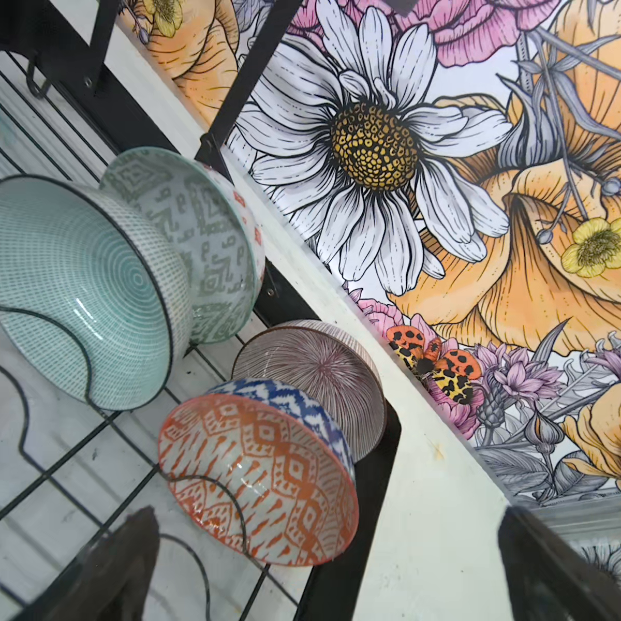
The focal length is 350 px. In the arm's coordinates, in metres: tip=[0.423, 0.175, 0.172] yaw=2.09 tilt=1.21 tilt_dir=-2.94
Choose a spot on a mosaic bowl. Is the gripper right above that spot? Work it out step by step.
Mosaic bowl: pixel (252, 436)
Going straight down, the gripper lands at: (139, 567)
Error right in the picture: about 0.041 m
Error up in the picture: about 0.070 m
Picture right, in the arm's axes = (cos(yaw), sin(yaw)) = (cos(2.09), sin(2.09)) = (-0.496, 0.868)
Picture up, in the arm's axes = (-sin(yaw), cos(yaw)) = (-0.868, -0.496)
Move = error right * picture right + error up * picture up = 0.041 * (-0.496, 0.868) + 0.070 * (-0.868, -0.496) = (-0.081, 0.001) m
Target = tip + move = (0.423, 0.175) + (-0.081, 0.001) = (0.342, 0.176) m
Distance to move = sqrt((-0.081)^2 + 0.001^2) = 0.081 m
Lined up (within 0.02 m)? 0.081 >= 0.02, so no
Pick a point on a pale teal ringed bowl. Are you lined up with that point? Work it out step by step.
Pale teal ringed bowl: pixel (73, 260)
Going straight down, the gripper lands at: (139, 567)
Error right in the picture: about -0.089 m
Error up in the picture: about 0.129 m
Picture right, in the arm's axes = (cos(yaw), sin(yaw)) = (cos(2.09), sin(2.09)) = (-0.496, 0.868)
Picture up, in the arm's axes = (-sin(yaw), cos(yaw)) = (-0.868, -0.496)
Move = error right * picture right + error up * picture up = -0.089 * (-0.496, 0.868) + 0.129 * (-0.868, -0.496) = (-0.068, -0.141) m
Target = tip + move = (0.423, 0.175) + (-0.068, -0.141) = (0.355, 0.034) m
Distance to move = sqrt((-0.068)^2 + (-0.141)^2) = 0.157 m
Lined up (within 0.02 m)? 0.157 >= 0.02, so no
